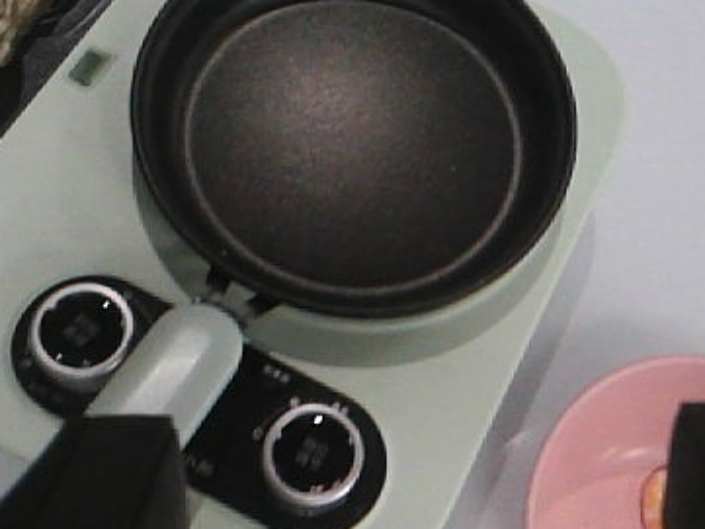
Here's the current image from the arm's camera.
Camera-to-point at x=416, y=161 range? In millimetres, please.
370 millimetres
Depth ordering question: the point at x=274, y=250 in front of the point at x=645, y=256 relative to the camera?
yes
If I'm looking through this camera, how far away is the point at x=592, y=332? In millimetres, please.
411 millimetres
